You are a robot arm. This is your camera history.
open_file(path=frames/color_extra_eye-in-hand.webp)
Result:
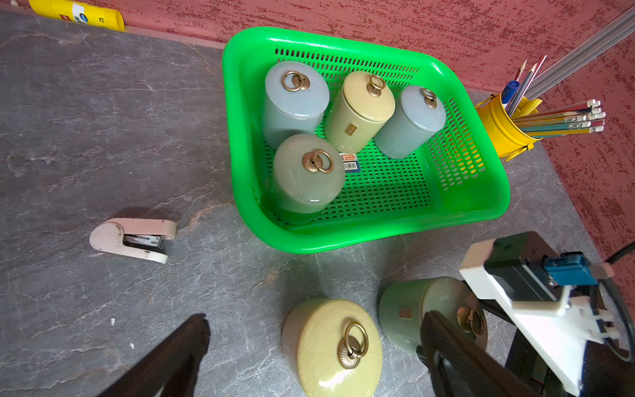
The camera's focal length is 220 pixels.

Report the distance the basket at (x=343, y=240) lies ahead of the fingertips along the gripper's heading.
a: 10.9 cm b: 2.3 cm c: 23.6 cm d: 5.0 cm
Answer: a
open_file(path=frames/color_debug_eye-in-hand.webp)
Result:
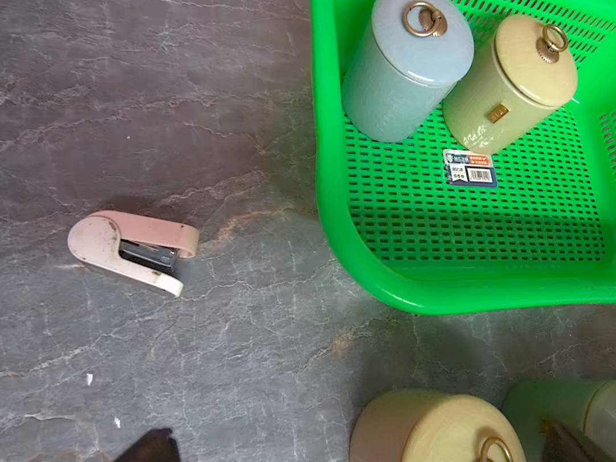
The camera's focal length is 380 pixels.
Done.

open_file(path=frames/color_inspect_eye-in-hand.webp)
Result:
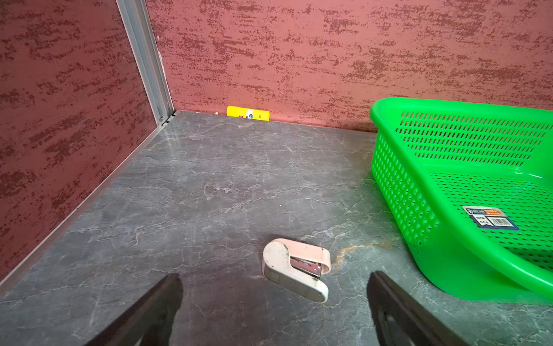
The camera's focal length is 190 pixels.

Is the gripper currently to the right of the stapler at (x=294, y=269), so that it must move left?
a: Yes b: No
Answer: b
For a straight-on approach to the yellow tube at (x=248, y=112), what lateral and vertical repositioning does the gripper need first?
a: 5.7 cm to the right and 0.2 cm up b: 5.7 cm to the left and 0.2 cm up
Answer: b
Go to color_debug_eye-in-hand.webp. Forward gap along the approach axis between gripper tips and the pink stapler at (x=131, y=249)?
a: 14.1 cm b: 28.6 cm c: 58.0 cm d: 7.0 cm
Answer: a
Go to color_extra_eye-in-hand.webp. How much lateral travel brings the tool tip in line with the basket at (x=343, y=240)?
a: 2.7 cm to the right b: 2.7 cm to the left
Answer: a
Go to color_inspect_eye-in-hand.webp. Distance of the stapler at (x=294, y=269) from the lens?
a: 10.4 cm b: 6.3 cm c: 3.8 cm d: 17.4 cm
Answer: d
